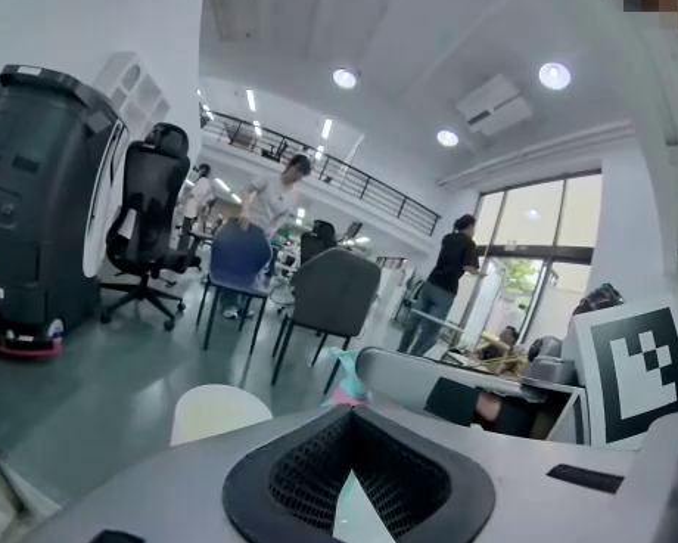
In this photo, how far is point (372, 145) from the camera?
20.260 ft

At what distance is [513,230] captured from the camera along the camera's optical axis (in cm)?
417.7

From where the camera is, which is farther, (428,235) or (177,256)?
(428,235)

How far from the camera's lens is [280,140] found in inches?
227.08

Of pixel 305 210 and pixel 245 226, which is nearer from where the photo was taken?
pixel 245 226

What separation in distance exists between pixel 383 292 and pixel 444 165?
4347 mm

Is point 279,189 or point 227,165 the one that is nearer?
point 279,189

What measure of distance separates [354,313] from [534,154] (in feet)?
17.237

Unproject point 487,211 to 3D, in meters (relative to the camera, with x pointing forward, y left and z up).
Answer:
(5.077, -3.791, 1.622)

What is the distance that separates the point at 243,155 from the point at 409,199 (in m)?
4.619

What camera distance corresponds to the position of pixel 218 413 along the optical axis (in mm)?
147

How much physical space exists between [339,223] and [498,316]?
16.179ft

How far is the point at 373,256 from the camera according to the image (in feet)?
26.690

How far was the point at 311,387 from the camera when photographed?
121.3cm

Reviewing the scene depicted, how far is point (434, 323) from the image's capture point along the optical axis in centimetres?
196.1

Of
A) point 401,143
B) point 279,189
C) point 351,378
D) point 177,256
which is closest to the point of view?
point 351,378

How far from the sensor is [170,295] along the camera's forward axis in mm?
1397

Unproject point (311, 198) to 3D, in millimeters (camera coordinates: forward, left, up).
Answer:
(5846, 726, 1950)

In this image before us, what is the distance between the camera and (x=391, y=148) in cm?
632.9

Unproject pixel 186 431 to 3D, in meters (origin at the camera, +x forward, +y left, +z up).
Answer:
(0.115, 0.109, -0.109)

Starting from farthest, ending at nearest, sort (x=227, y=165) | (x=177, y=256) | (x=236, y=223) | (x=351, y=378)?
(x=227, y=165) > (x=236, y=223) > (x=177, y=256) > (x=351, y=378)

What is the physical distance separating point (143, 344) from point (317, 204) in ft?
18.283

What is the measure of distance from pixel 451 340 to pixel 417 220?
11.663 ft
